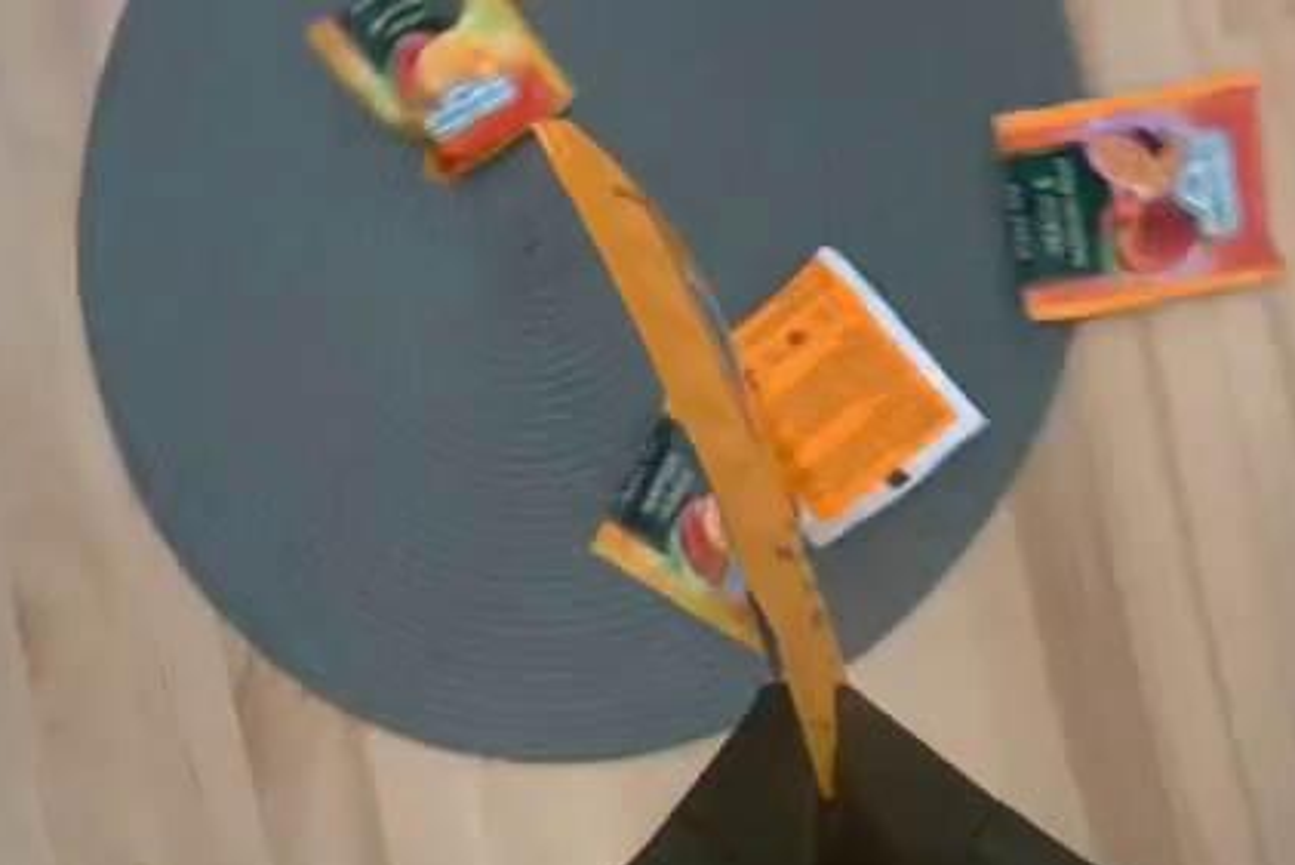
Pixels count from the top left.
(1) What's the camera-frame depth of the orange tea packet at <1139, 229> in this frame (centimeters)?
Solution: Around 30.5 centimeters.
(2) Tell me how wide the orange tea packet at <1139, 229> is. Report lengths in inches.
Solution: About 2.9 inches.
